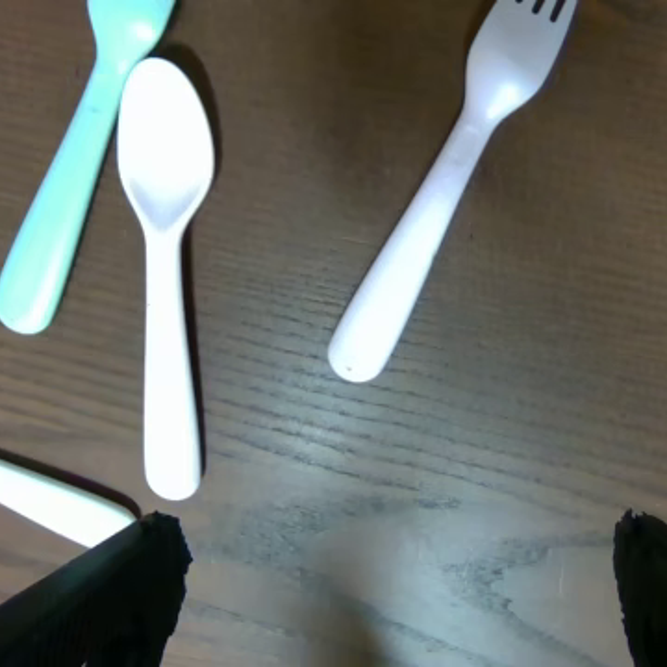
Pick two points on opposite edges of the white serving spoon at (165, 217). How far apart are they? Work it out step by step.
Physical size ≈ 15.9 cm
Endpoints: (165, 62), (165, 497)
Size in the image = 497 − 62 = 435 px
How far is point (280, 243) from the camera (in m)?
0.22
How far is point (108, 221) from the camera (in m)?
0.22
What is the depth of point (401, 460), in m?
0.24
